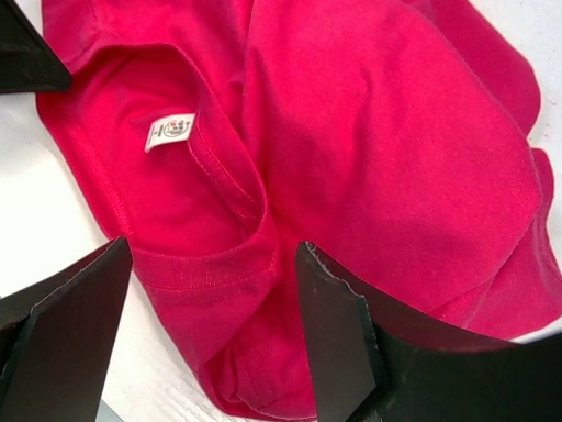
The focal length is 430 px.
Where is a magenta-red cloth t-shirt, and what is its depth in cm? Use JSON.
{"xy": [364, 110], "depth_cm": 19.8}
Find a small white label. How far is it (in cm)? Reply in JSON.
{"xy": [171, 129], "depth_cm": 26.1}
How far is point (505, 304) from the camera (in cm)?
18.8
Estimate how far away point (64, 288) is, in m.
0.099
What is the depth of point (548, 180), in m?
0.213
